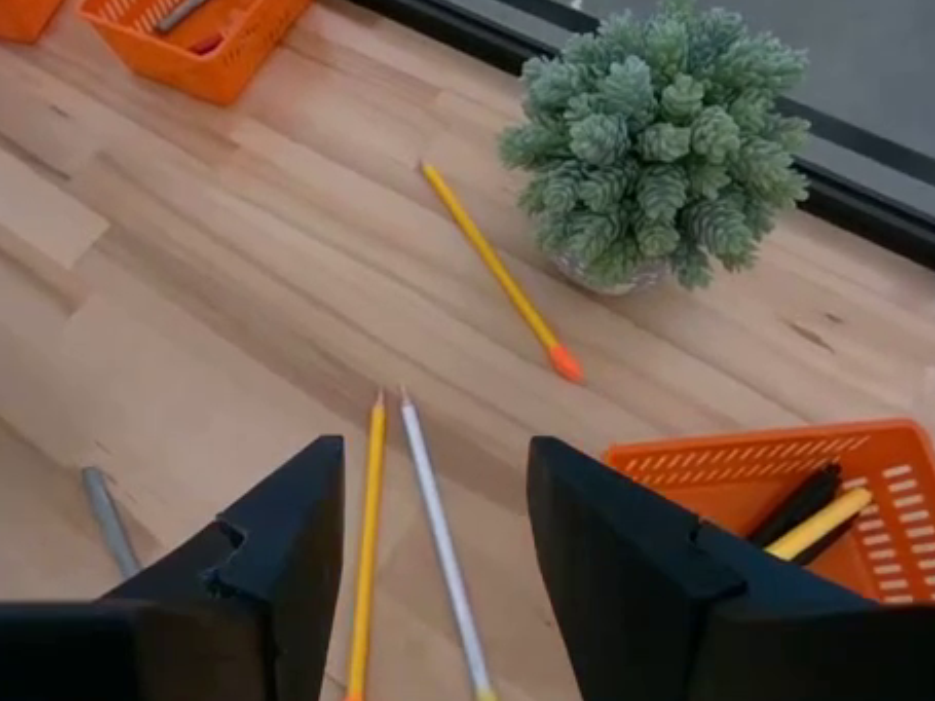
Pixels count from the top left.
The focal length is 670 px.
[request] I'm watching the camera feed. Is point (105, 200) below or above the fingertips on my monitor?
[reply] Above
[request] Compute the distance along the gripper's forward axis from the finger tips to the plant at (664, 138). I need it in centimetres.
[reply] 20.8
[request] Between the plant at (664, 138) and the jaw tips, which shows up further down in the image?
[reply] The jaw tips
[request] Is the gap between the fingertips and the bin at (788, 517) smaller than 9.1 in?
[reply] No
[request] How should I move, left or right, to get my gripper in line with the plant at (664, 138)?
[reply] right
